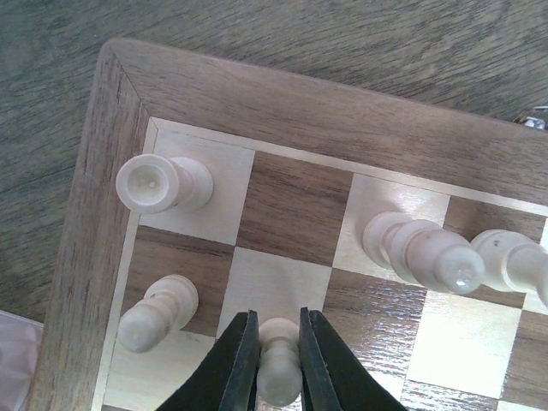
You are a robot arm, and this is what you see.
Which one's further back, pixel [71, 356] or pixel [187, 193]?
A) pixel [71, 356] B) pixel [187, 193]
A
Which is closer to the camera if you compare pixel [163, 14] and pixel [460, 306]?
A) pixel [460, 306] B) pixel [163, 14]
A
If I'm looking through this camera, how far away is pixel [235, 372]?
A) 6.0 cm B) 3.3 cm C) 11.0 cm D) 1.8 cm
A
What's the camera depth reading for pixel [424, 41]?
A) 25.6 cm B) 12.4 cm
B
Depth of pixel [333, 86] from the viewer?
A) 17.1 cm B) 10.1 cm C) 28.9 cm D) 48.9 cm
B
